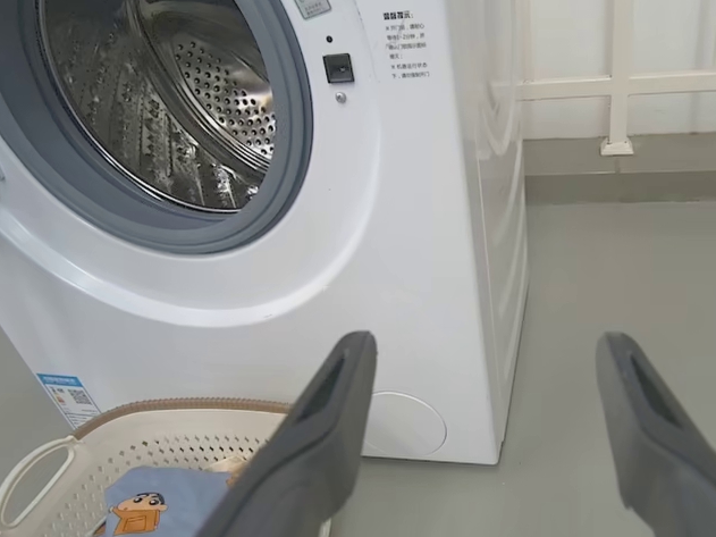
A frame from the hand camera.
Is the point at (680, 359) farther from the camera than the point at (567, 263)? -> no
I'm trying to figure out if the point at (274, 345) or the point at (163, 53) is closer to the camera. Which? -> the point at (274, 345)
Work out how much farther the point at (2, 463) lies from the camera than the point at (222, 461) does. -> around 0.174m
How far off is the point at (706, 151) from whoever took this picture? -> around 1.059m
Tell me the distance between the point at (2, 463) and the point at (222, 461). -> around 0.367m
